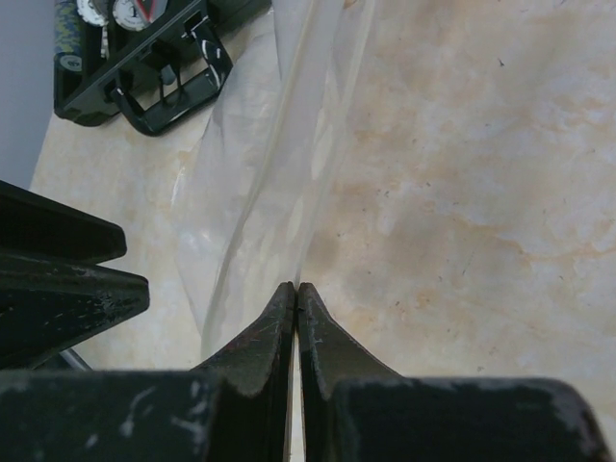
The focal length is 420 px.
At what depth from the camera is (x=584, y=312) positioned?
0.692 feet

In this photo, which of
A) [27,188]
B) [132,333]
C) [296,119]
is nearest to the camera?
[296,119]

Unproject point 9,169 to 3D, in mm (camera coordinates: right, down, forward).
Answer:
(-449, -92, 620)

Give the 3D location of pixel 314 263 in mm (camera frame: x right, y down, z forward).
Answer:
(4, 24, 306)

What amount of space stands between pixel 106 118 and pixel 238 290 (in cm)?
29.0

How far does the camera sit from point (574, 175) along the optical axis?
0.222 m

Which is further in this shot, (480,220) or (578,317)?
(480,220)

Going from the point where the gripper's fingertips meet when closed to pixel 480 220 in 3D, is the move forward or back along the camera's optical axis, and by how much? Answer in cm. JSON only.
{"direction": "forward", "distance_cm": 9.7}

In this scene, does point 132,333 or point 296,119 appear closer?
point 296,119

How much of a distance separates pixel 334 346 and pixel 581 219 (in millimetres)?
192

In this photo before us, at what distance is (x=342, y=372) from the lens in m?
0.075

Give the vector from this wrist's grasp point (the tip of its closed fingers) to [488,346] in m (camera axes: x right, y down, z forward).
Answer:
(0.105, 0.043, 0.084)

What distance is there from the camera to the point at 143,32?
0.383 metres

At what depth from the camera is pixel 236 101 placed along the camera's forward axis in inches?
12.86

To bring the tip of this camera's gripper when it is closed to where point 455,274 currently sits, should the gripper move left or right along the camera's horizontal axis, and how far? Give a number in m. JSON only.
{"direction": "right", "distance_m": 0.092}

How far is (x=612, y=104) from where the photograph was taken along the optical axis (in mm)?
218

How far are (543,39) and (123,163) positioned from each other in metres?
0.412

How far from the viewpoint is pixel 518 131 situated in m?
0.242

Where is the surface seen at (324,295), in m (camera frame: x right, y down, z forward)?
(0.012, 0.046, 0.297)

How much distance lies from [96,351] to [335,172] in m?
0.332

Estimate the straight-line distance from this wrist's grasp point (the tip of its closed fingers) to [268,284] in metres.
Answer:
0.167

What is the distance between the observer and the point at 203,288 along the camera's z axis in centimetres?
34.2

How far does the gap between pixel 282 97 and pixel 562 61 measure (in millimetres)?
180

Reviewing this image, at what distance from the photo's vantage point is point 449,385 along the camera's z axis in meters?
0.033

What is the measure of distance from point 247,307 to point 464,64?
0.228 metres

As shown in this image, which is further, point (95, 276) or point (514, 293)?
point (514, 293)

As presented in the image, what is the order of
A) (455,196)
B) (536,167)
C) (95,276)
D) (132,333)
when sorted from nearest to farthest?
(95,276), (536,167), (455,196), (132,333)
